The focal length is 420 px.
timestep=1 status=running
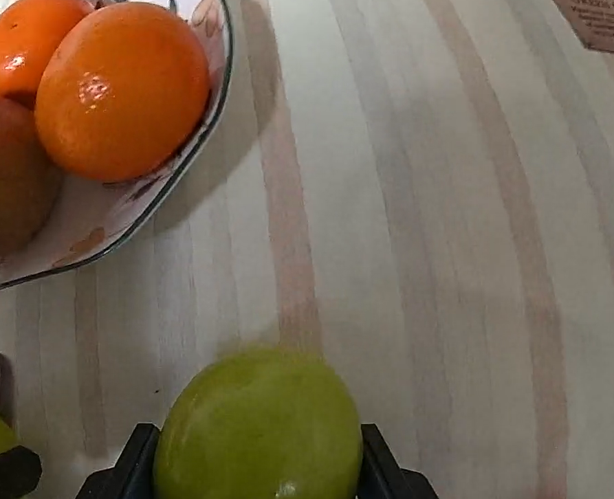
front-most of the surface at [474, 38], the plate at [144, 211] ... The plate at [144, 211].
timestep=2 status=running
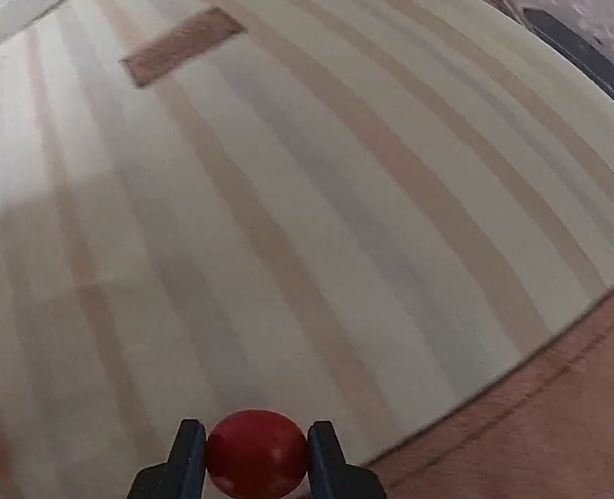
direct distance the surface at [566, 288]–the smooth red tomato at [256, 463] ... 13.8 cm.
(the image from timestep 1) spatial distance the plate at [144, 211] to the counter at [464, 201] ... 10.7 cm.
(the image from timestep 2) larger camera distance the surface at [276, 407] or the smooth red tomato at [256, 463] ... The surface at [276, 407].
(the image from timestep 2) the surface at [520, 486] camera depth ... 12.4 cm.
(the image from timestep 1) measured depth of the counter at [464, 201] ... 14.1 cm.
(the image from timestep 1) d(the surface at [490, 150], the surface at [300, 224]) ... 7.6 cm.
